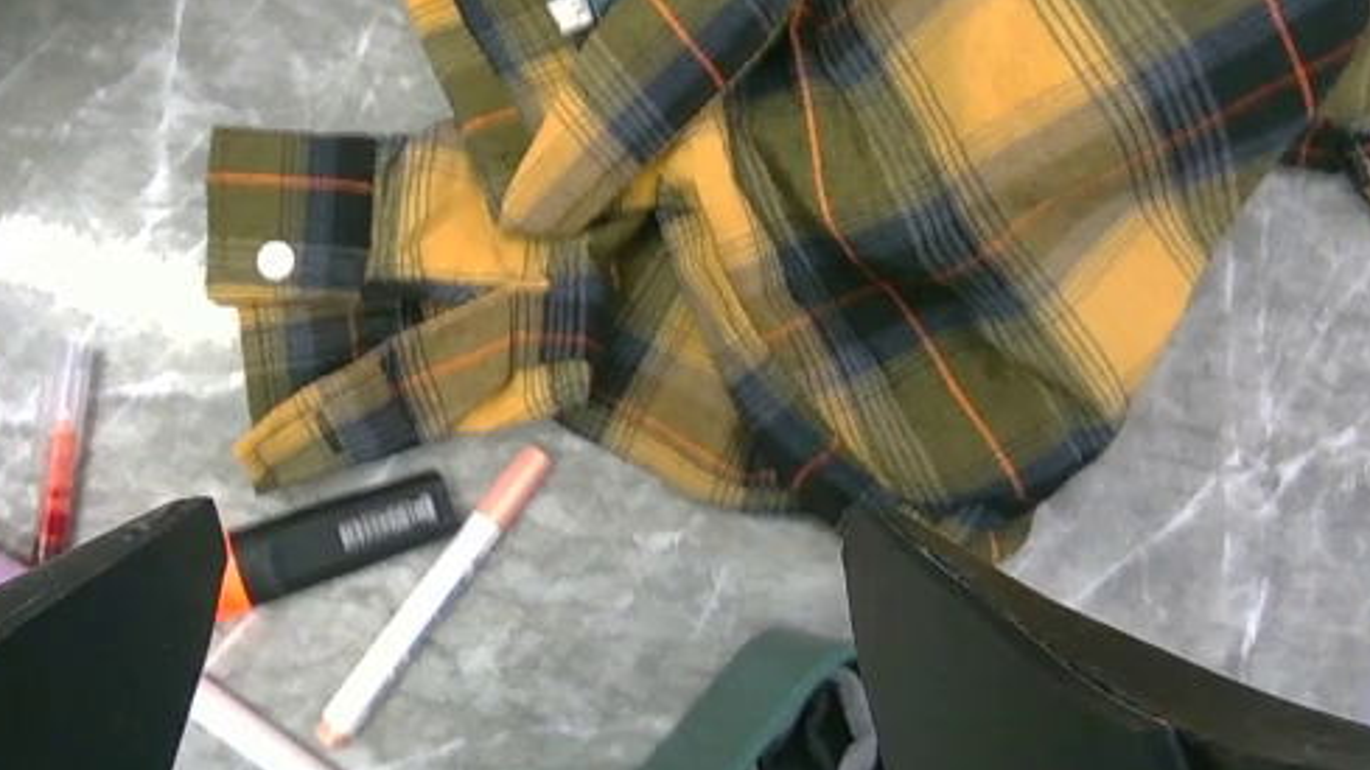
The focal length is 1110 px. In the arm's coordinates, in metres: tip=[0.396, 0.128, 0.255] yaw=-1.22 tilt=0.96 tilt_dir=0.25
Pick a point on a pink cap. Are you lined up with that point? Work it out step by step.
Pink cap: at (502, 502)
Going straight down, the gripper lands at: (461, 499)
Offset right in the picture ≈ 0.015 m
Offset up in the picture ≈ -0.001 m
Picture right, in the arm's axes = (cos(yaw), sin(yaw)) = (cos(-1.22), sin(-1.22)) = (0.344, -0.939)
Picture up, in the arm's axes = (-sin(yaw), cos(yaw)) = (0.939, 0.344)
Move = offset right · picture right + offset up · picture up = 0.015 · (0.344, -0.939) + (-0.001) · (0.939, 0.344) = (0.004, -0.014) m
Goal = tip + move = (0.396, 0.128) + (0.004, -0.014) = (0.400, 0.114) m
Distance to move = √(0.004² + (-0.014)²) = 0.015 m
Lined up (within 0.02 m)? 0.015 < 0.02, so yes
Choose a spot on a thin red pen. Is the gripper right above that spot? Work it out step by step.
Thin red pen: at (68, 396)
Going straight down, the gripper lands at: (461, 499)
Offset right in the picture ≈ -0.132 m
Offset up in the picture ≈ 0.035 m
Picture right, in the arm's axes = (cos(yaw), sin(yaw)) = (cos(-1.22), sin(-1.22)) = (0.344, -0.939)
Picture up, in the arm's axes = (-sin(yaw), cos(yaw)) = (0.939, 0.344)
Move = offset right · picture right + offset up · picture up = -0.132 · (0.344, -0.939) + 0.035 · (0.939, 0.344) = (-0.013, 0.136) m
Goal = tip + move = (0.396, 0.128) + (-0.013, 0.136) = (0.383, 0.264) m
Distance to move = √((-0.013)² + 0.136²) = 0.137 m
Lined up (within 0.02 m)? 0.137 ≥ 0.02, so no
